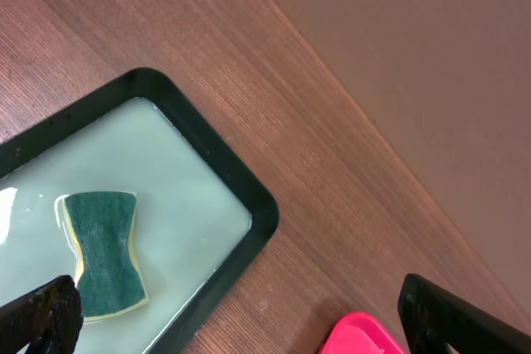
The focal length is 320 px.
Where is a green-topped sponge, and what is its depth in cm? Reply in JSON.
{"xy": [99, 212], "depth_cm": 23.3}
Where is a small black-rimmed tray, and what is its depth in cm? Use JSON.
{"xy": [205, 199], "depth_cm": 30.8}
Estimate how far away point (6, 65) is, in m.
0.266
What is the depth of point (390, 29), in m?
0.378
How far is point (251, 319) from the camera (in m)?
0.298
